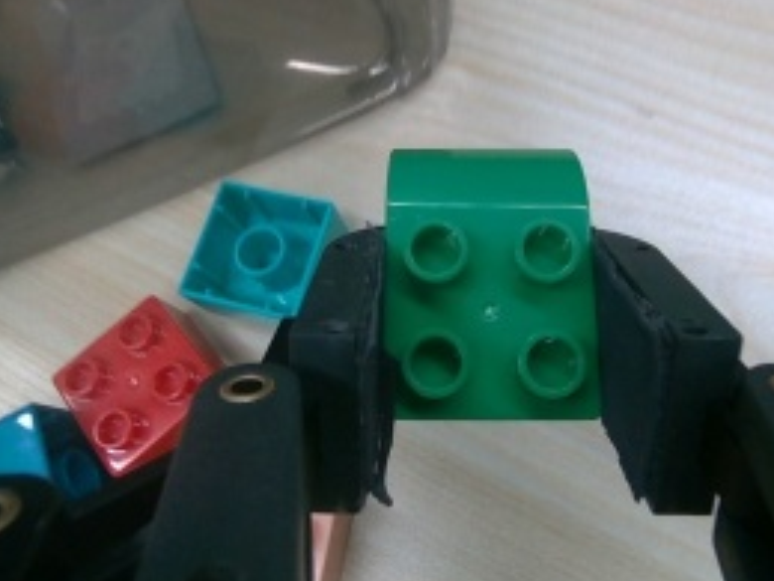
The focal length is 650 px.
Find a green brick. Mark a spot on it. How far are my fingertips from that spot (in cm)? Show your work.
Where the fingertips would meet: at (481, 288), depth: about 11.2 cm
Green brick: at (489, 335), depth: about 9.6 cm
Forward = object depth - fingertip depth = 9.6 - 11.2 = -1.6 cm
Right of the fingertips: about 0.0 cm
Down from the fingertips: about 0.6 cm
Distance = sqrt(forward^2 + right^2 + down^2) = sqrt((-1.6)^2 + 0.0^2 + 0.6^2) = 1.7 cm
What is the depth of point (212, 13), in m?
0.21
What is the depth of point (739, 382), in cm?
7.2
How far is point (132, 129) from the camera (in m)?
0.20
